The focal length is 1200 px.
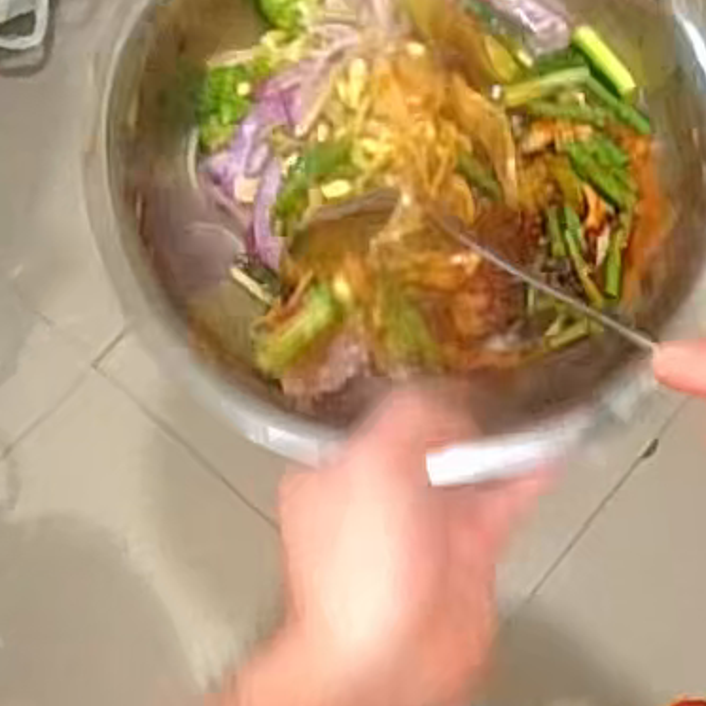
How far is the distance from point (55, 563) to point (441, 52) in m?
1.110

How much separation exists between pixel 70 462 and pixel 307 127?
3.510 ft

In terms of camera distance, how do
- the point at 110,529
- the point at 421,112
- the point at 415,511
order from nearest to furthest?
the point at 415,511 < the point at 421,112 < the point at 110,529

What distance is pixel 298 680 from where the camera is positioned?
1.286 ft

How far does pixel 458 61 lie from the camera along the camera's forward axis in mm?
577

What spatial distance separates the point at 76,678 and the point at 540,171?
114.3cm

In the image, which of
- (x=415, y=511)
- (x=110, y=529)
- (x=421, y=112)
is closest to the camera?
(x=415, y=511)

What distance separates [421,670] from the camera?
1.333 feet

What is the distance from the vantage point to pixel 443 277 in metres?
0.528

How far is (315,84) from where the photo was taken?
55.6 centimetres

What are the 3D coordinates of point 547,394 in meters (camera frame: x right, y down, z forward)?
(0.089, 0.019, 0.543)

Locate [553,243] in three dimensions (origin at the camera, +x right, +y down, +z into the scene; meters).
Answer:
(0.093, -0.051, 0.548)

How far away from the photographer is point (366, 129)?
0.542 meters

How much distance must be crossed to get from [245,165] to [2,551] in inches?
43.00

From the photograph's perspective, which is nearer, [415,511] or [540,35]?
[415,511]

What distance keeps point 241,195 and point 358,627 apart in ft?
0.760

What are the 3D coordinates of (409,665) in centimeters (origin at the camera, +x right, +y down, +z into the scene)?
(1.9, 10.3, 40.3)

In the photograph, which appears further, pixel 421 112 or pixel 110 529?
pixel 110 529

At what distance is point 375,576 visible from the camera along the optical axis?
16.02 inches

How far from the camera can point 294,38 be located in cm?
56.5

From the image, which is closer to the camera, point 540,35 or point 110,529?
point 540,35

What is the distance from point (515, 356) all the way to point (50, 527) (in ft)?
3.704

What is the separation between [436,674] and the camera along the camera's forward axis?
16.32 inches
